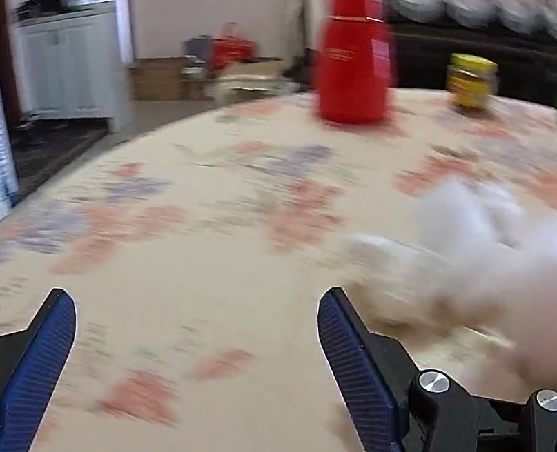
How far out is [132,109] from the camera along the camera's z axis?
3.45 meters

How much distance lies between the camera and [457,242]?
0.929ft

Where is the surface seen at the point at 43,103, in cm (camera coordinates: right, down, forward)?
(-190.4, -100.4, 299.1)

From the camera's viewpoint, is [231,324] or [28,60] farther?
[28,60]

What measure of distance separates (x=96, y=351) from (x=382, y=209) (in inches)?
11.87

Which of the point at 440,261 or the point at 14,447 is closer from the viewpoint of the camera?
the point at 14,447

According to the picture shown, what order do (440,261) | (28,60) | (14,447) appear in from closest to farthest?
(14,447)
(440,261)
(28,60)

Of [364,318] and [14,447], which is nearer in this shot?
[14,447]

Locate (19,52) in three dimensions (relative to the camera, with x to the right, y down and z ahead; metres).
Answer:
(-2.054, -1.410, 2.762)

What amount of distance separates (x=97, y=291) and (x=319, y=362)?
170mm

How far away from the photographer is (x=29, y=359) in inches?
3.06

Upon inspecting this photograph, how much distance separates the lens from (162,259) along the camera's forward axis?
0.34 meters

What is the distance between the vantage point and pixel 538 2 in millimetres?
2000

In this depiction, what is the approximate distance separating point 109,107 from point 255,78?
1.21 meters

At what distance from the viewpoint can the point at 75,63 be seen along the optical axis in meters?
2.82

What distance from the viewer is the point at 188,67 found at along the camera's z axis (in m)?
3.85

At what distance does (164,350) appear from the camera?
25.0 centimetres

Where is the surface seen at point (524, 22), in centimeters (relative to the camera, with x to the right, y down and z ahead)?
(157.7, -116.7, 207.6)

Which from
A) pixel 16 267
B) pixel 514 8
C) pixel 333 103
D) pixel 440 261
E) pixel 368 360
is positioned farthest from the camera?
pixel 514 8

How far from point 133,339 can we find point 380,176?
349 millimetres

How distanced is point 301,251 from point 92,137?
3.03 m

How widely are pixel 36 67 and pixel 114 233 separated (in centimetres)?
328.5

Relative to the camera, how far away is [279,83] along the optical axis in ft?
8.42
